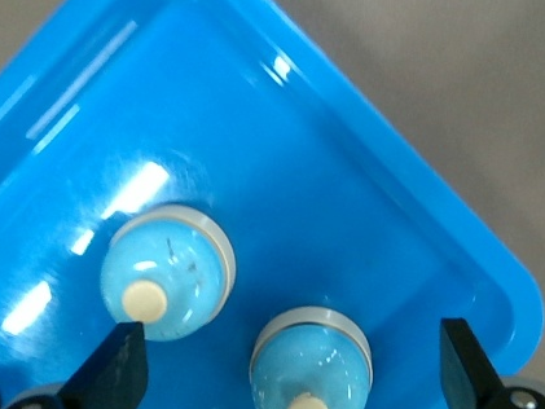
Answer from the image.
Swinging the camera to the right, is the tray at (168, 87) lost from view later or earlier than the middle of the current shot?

earlier

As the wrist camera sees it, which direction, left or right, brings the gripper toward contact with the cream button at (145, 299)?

left

